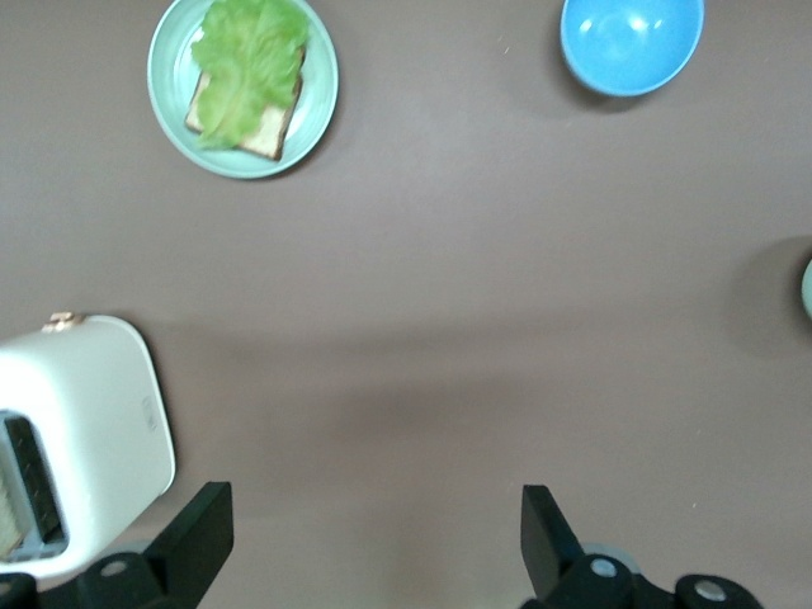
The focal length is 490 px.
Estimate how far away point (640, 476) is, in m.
0.600
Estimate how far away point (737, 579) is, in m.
0.622
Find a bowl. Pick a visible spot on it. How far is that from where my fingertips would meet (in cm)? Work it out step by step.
Where the fingertips would meet: pixel (379, 495), depth ≈ 16.4 cm
Bowl: pixel (624, 47), depth ≈ 51.2 cm
Ahead = object depth - fingertip depth = 51.2 - 16.4 = 34.8 cm
Right of the fingertips ≈ 23.6 cm
Down from the fingertips ≈ -33.8 cm
Total distance = √(ahead² + right² + down²) = √(34.8² + 23.6² + (-33.8)²) = 53.9 cm
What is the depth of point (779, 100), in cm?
52.2
